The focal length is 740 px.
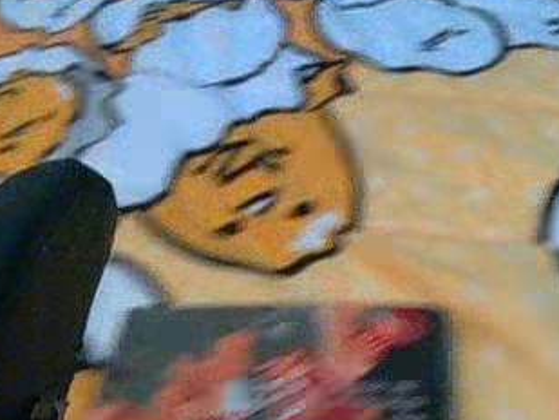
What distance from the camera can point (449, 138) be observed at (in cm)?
38.0

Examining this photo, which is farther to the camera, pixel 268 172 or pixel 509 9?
pixel 509 9

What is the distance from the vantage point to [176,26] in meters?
0.53

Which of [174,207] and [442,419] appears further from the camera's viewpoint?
[174,207]

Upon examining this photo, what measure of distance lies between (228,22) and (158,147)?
13.9 centimetres

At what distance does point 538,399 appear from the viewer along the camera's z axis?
273mm

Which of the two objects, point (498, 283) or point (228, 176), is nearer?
point (498, 283)

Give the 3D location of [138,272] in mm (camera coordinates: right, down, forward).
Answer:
(-66, 29, 351)

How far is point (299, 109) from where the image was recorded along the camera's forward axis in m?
0.42

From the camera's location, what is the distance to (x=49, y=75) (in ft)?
1.67

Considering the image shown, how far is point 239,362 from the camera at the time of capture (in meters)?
0.30

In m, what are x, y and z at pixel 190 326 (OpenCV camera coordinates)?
(-0.037, 0.049, 0.317)

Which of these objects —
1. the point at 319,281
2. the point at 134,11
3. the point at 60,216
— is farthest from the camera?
the point at 134,11

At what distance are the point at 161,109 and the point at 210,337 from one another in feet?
0.60

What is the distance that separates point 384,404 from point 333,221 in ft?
0.34

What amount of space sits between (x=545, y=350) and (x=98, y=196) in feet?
0.76

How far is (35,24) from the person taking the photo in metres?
0.58

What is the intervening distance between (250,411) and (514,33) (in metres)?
0.29

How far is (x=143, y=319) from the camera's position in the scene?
32.5 centimetres

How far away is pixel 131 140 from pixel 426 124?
169 mm

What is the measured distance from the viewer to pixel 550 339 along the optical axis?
288 millimetres

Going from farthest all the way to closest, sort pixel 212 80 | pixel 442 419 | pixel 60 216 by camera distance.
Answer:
1. pixel 212 80
2. pixel 442 419
3. pixel 60 216

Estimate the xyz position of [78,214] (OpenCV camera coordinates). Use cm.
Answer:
(-2.4, 0.1, 8.9)
